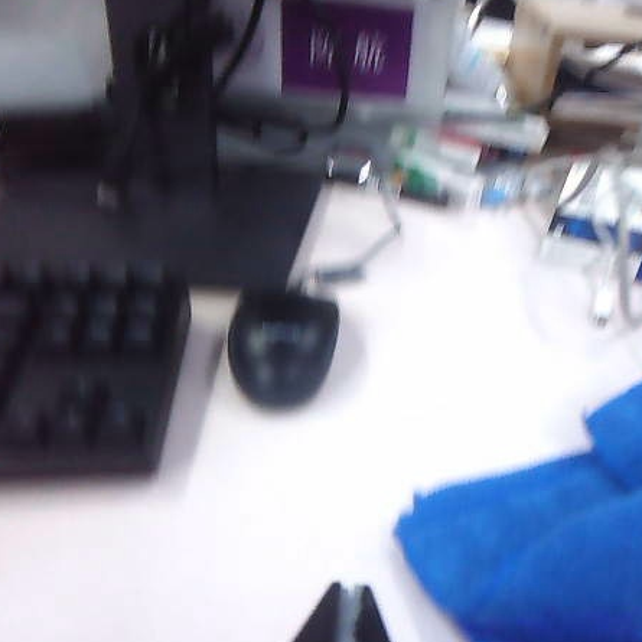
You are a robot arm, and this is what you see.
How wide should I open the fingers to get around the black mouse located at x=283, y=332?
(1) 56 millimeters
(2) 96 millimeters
(1) 56 millimeters
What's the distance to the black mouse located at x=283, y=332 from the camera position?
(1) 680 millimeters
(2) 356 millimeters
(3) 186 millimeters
(2) 356 millimeters
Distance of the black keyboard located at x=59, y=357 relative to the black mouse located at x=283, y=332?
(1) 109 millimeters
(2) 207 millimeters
(1) 109 millimeters
